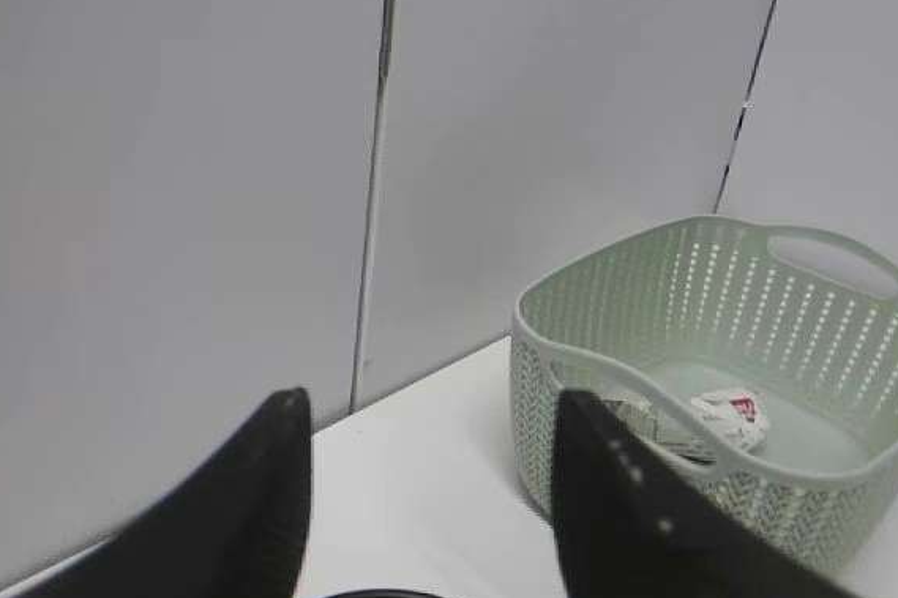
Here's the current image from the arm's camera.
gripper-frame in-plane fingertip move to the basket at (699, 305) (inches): right by 6.7, down by 5.3
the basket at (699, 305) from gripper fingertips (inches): 15.6
